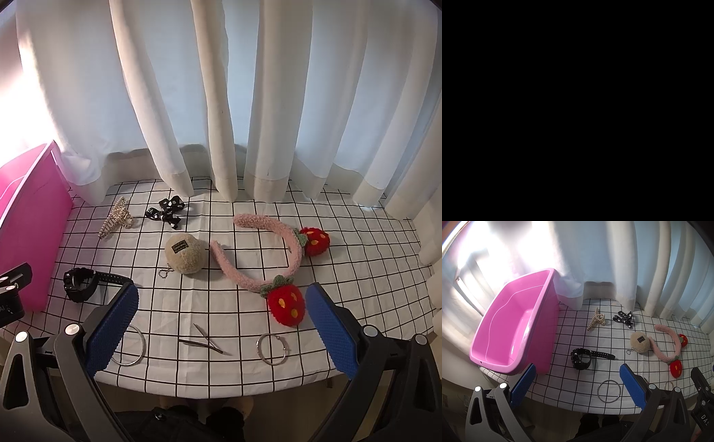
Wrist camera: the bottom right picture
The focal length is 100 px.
Of the two, the beige plush ball @ (640,342) and the black bow @ (623,318), which is closest to the camera?
=> The beige plush ball.
Work out how far the pink tub @ (509,329) is from the camera's viewpoint. No need to be exact.
=> 38 cm.
How far is point (614,286) from me, looking through this camera? No need to be exact.
=> 38 cm.
closer to camera: point (623,268) or point (589,283)?
=> Point (623,268).
Determine whether point (604,389) is positioned at a distance of less than 10 cm from the camera. Reply YES or NO.
=> NO.
What's the distance from my viewpoint to point (569,263)? No need to be exact.
=> 27 cm.
